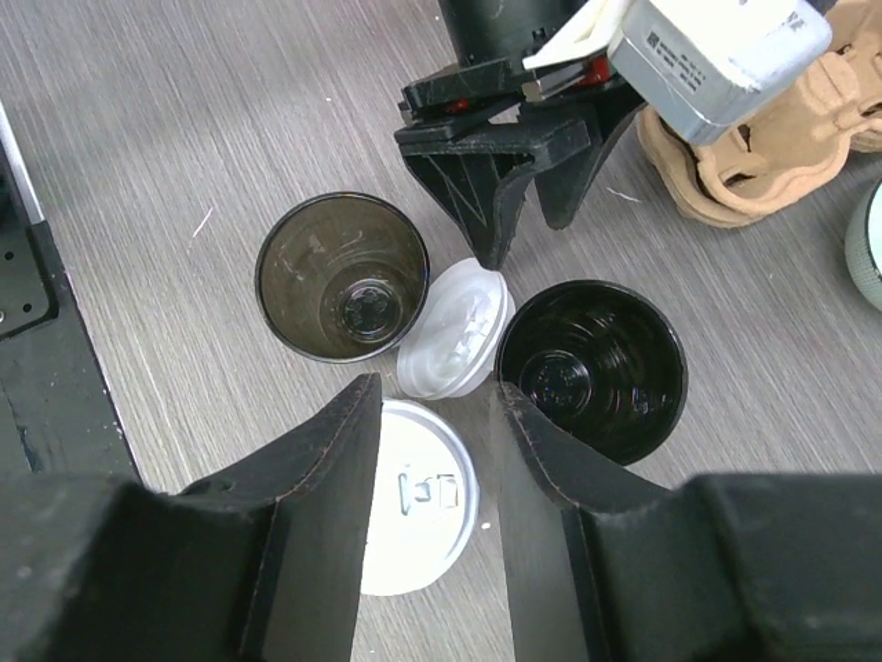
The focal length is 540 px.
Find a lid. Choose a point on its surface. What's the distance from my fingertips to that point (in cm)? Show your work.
Where the fingertips would meet: pixel (432, 395), depth ≈ 14.9 cm
Lid: pixel (423, 509), depth ≈ 24.6 cm
Ahead = object depth − fingertip depth = 24.6 − 14.9 = 9.7 cm
Right of the fingertips ≈ -0.6 cm
Down from the fingertips ≈ 6.4 cm
Total distance = √(ahead² + right² + down²) = √(9.7² + (-0.6)² + 6.4²) = 11.6 cm
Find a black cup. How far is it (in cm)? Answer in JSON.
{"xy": [589, 350], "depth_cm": 31.5}
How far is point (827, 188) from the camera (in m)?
0.371
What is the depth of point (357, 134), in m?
0.384
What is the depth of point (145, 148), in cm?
38.5
